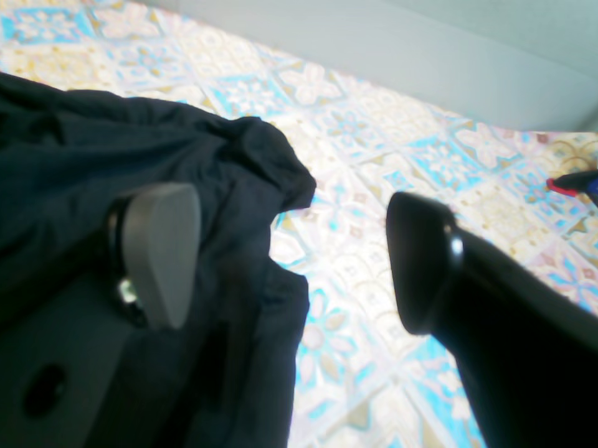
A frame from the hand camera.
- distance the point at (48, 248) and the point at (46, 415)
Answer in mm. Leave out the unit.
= 199
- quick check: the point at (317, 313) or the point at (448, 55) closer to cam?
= point at (317, 313)
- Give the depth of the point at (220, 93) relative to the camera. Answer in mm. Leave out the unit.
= 373
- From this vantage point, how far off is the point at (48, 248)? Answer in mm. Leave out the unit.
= 219
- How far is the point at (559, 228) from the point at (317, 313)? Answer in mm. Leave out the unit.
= 314
